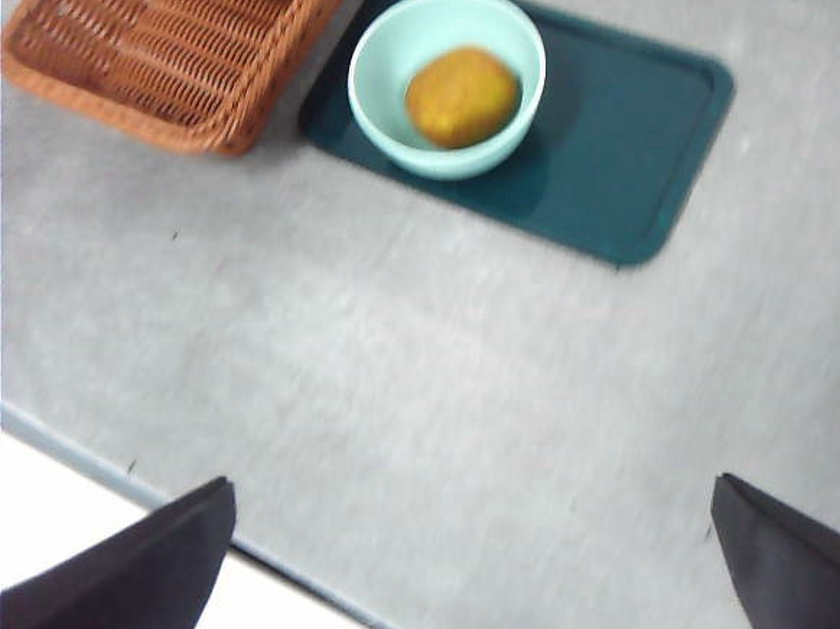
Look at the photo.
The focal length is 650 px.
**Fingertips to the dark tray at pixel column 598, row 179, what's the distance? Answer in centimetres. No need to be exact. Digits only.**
34

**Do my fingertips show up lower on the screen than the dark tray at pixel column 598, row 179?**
yes

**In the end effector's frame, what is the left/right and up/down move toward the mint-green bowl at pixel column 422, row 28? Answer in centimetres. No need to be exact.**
left by 3, then up by 11

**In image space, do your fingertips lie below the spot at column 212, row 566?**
no

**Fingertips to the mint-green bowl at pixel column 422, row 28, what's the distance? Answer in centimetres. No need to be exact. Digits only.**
38

